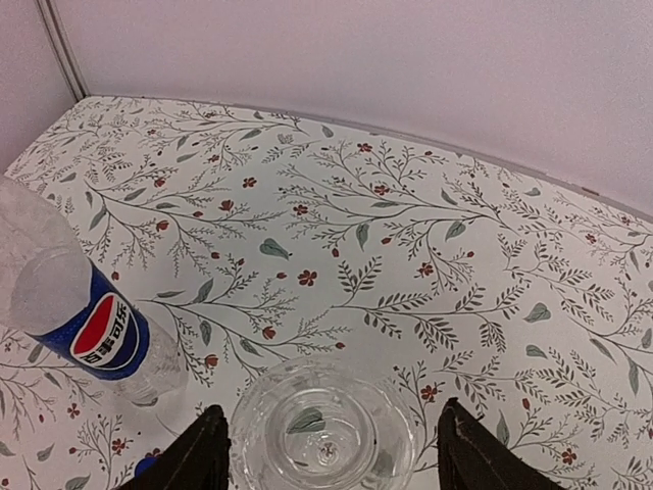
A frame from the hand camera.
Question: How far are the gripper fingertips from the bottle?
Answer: 0.127 m

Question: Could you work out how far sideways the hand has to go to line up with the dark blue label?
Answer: 0.120 m to the left

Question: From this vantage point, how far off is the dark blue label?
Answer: 0.156 m

